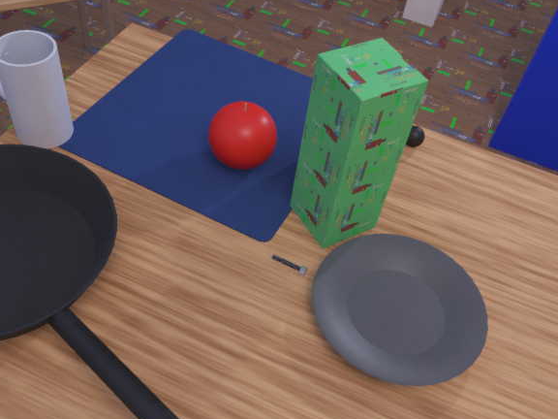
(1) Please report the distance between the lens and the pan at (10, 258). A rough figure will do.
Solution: 60 cm
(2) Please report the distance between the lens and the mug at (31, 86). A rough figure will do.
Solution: 65 cm
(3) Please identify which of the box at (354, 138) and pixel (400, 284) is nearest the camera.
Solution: the box at (354, 138)
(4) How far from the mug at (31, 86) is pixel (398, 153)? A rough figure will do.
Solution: 39 cm
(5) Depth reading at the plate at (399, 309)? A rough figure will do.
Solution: 61 cm
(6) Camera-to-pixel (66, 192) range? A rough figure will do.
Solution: 66 cm
